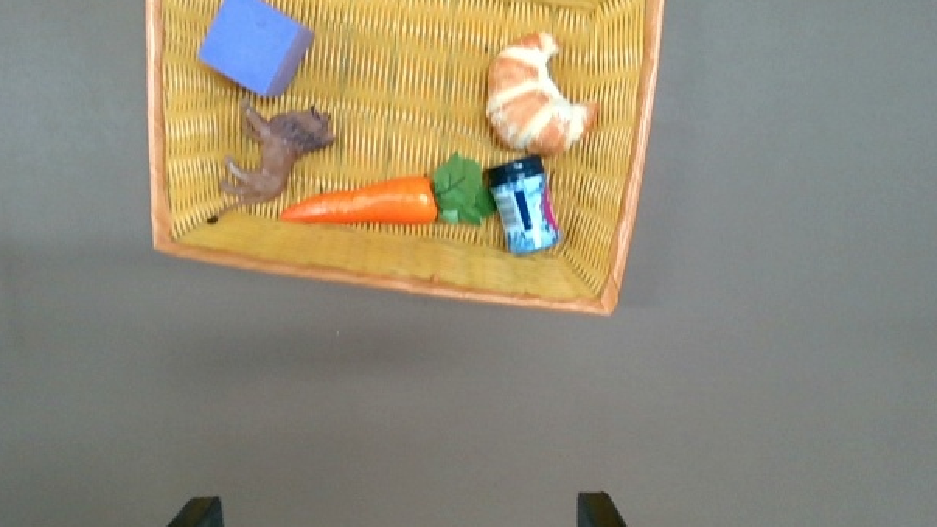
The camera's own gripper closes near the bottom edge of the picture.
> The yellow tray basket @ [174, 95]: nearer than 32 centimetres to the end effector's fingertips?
No.
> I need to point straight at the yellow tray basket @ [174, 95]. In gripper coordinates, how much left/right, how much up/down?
20.2 centimetres to the left / 17.3 centimetres up.
